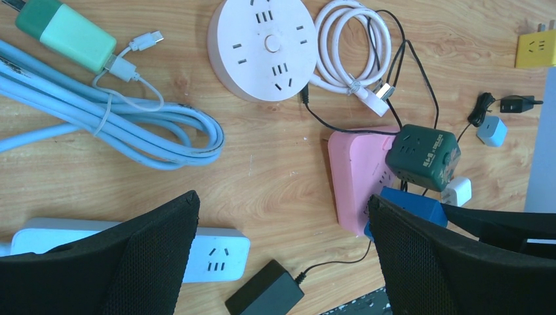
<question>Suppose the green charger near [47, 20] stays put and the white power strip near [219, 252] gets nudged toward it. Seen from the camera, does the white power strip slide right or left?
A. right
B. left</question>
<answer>B</answer>
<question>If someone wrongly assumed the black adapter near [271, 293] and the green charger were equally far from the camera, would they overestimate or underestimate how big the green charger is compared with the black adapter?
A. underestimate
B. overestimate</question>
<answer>B</answer>
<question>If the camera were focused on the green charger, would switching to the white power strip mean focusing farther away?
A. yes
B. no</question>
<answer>A</answer>
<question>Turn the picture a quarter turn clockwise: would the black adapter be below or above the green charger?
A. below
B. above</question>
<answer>A</answer>
